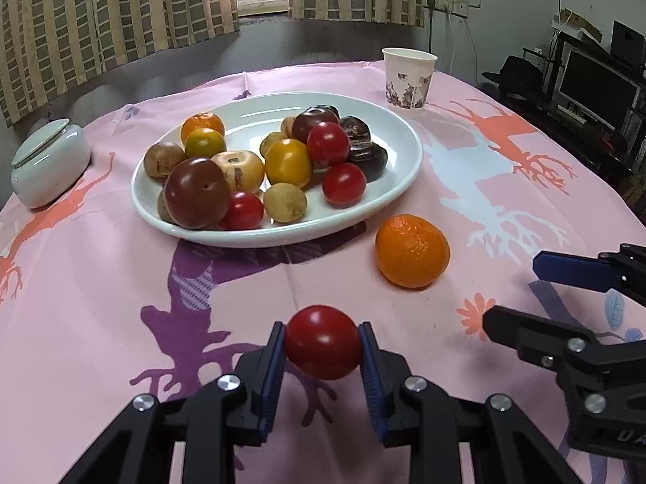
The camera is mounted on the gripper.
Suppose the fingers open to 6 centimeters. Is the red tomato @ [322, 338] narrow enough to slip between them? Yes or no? Yes
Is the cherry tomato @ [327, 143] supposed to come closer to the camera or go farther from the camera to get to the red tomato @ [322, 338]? closer
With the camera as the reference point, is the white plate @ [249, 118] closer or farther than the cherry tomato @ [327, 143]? farther
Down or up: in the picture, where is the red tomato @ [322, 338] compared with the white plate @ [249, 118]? down
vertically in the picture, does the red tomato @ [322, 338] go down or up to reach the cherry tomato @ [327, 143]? up
